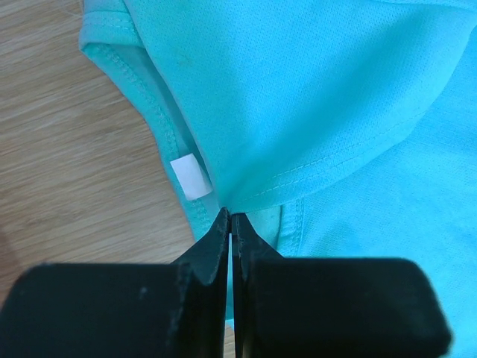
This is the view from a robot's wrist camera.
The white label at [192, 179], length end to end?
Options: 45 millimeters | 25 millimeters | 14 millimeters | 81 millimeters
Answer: 25 millimeters
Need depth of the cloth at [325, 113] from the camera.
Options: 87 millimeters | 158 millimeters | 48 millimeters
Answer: 158 millimeters
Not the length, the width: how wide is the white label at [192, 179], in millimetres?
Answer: 15 millimeters
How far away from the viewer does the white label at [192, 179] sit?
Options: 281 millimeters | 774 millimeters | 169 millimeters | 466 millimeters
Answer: 169 millimeters
